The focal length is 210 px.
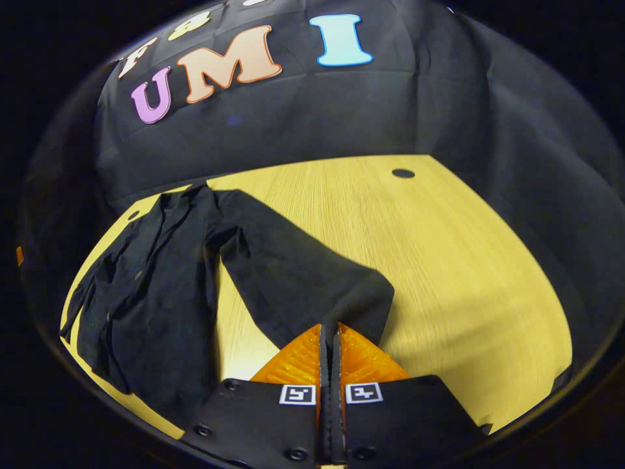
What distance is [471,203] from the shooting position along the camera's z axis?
0.333 metres

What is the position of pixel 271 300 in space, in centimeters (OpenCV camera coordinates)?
(-4.6, 8.1, 22.3)

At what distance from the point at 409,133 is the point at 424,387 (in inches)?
28.00

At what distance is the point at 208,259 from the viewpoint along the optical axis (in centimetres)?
27.1

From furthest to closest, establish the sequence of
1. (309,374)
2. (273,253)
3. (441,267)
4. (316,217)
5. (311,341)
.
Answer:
(316,217) → (273,253) → (441,267) → (311,341) → (309,374)

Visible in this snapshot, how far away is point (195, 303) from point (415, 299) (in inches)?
9.88

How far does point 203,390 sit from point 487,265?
373 mm

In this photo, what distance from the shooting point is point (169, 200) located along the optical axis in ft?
1.647

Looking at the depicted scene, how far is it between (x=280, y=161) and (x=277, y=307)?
0.602m

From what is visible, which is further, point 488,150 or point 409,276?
point 488,150

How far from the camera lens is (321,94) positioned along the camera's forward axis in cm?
51.8

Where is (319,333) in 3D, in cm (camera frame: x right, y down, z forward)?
(0.4, 7.2, 12.6)

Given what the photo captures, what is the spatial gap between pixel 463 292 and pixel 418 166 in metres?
0.423

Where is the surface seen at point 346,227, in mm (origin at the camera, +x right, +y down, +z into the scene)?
(50, -13, 314)

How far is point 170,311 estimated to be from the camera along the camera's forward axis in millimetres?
208

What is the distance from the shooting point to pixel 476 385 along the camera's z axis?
102mm

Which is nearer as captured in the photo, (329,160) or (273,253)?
(273,253)

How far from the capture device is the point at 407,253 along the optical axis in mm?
257

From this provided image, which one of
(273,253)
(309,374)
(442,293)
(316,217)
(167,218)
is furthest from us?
(167,218)

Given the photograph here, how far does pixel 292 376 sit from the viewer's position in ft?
0.252

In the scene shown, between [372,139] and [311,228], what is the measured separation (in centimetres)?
46.5

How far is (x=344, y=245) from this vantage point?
0.283 meters

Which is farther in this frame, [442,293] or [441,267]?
[441,267]
